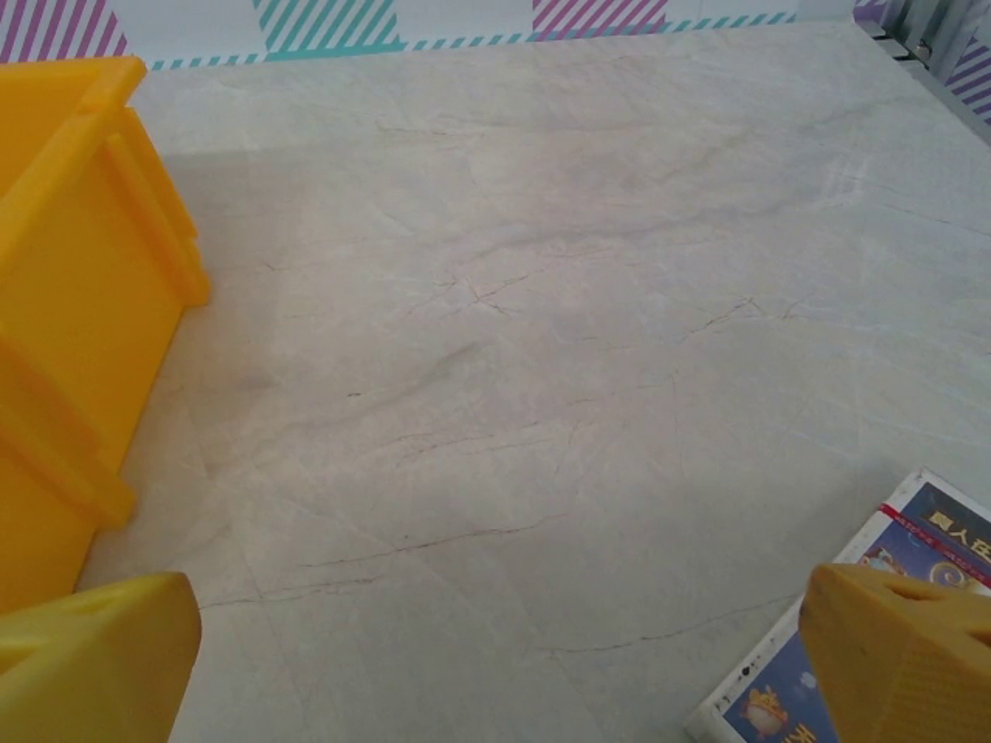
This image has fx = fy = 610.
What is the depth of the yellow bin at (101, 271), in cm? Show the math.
Physical size ≈ 14.1 cm
Opposite edges: (104, 61), (104, 527)
Size in the image = 527 − 61 = 466 px
Distance from the camera = focal length × physical size / size in the image = 610 × 14.1 / 466 = 18.5 cm
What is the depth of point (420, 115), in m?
0.316
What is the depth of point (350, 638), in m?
0.151
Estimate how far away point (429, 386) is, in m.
0.201
